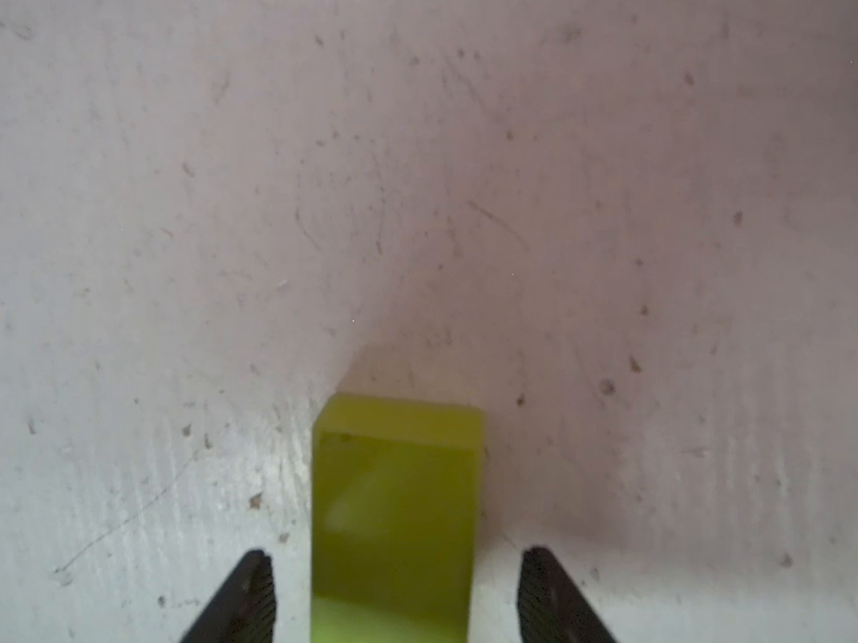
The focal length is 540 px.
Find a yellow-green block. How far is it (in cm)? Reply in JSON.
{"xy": [393, 450], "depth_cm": 9.0}
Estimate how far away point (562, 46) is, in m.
0.090
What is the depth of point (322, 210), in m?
0.100
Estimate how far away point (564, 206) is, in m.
0.094
